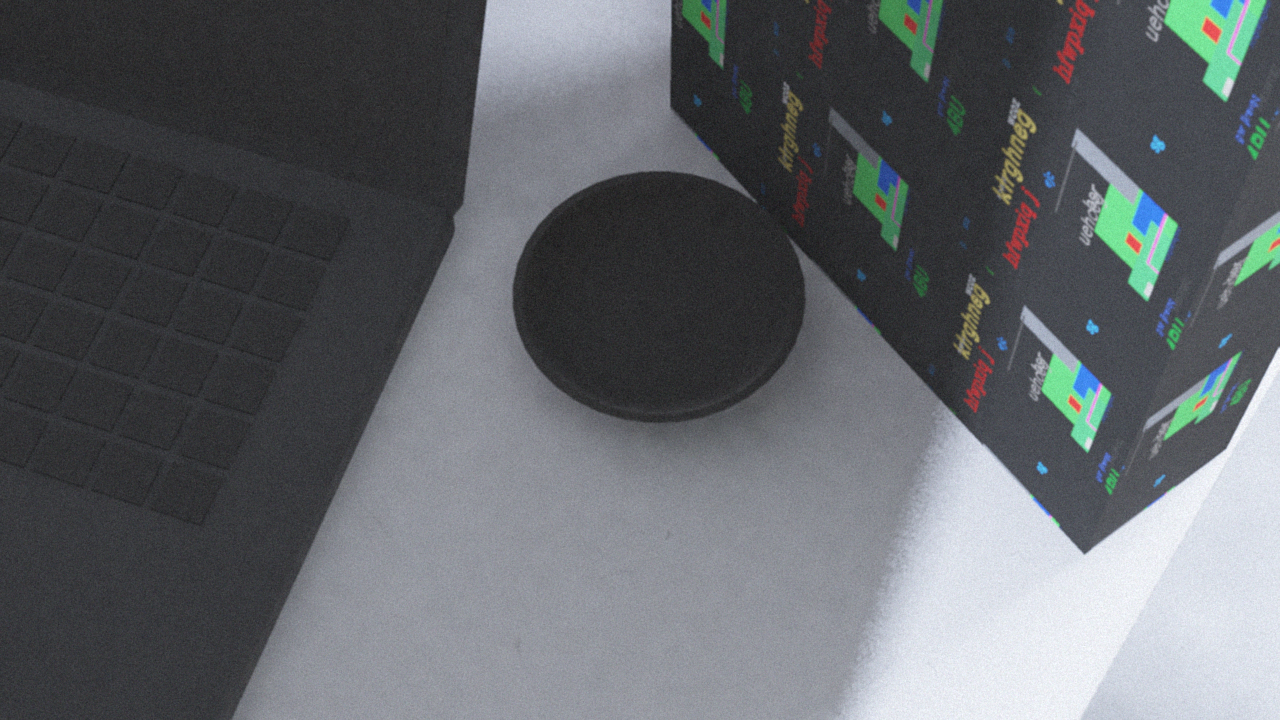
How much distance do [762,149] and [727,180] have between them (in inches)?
1.34

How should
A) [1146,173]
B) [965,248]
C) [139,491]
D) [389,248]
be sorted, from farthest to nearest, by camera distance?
[389,248], [139,491], [965,248], [1146,173]

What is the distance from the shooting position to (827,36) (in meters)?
0.584

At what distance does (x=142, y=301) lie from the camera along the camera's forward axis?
659 millimetres

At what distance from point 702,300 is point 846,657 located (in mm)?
123

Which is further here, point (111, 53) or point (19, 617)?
point (111, 53)

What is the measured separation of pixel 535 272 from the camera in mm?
659

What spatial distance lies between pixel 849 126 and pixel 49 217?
0.254 meters

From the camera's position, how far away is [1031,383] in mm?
596

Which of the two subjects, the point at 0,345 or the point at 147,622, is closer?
the point at 147,622

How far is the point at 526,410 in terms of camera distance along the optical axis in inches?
25.76

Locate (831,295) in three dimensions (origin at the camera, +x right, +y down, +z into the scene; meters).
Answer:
(0.060, -0.020, 0.674)

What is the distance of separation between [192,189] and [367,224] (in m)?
0.057

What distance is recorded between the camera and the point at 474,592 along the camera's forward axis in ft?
2.052

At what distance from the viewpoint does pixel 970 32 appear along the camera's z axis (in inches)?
20.45

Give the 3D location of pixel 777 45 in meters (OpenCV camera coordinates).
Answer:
(0.039, -0.090, 0.613)

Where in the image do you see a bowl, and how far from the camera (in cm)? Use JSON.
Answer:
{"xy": [658, 296], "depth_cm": 66.9}

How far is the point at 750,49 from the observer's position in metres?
0.630
